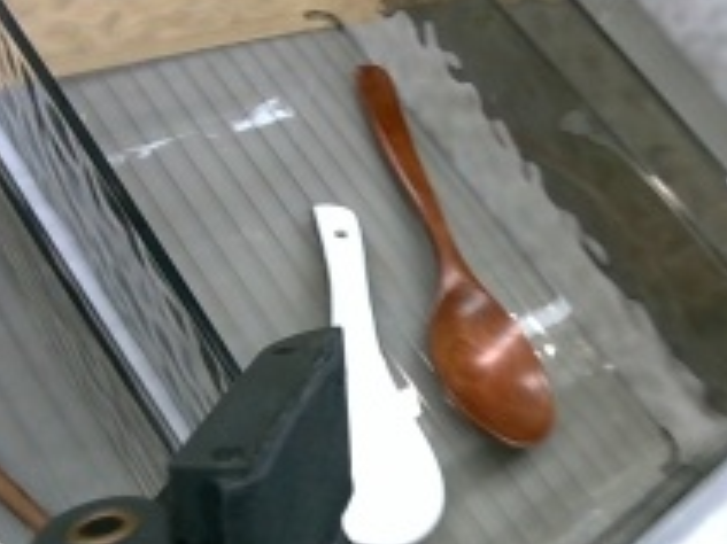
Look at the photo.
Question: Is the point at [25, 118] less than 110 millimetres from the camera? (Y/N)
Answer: N

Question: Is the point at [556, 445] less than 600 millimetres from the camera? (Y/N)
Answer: Y

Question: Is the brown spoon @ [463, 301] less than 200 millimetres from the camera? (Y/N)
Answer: N

